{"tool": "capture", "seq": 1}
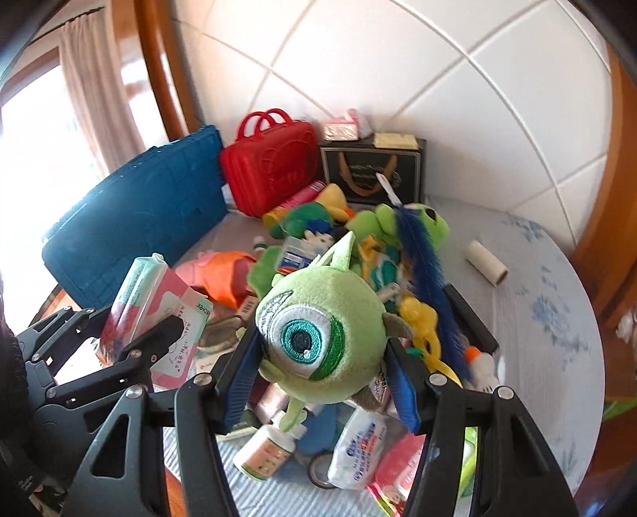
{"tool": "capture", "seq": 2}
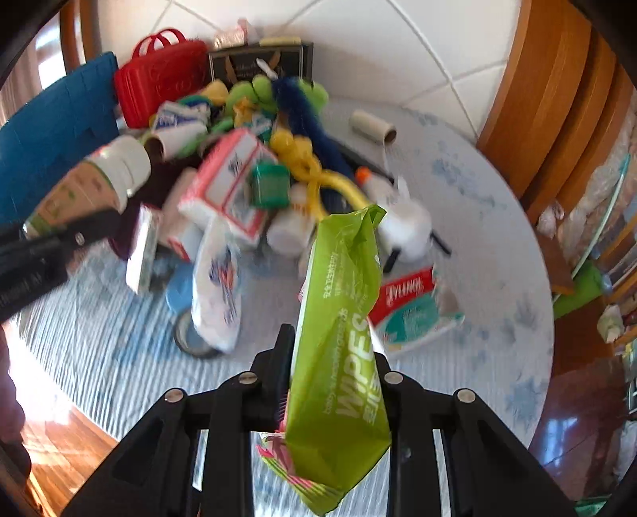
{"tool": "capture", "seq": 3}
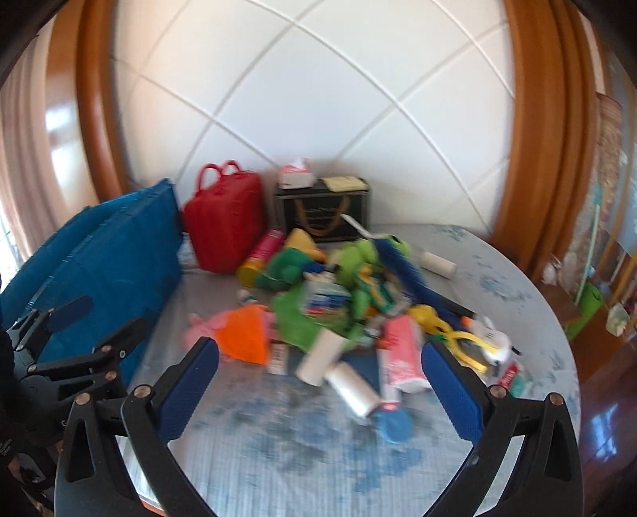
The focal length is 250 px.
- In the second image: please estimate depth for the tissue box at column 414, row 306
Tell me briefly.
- The depth is 228 mm.
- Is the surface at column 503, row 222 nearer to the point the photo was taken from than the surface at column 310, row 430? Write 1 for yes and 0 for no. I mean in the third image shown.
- 0
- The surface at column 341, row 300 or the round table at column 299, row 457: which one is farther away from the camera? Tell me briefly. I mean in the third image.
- The surface at column 341, row 300, by depth.
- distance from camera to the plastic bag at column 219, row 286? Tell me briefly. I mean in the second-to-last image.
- Maybe 192 mm.
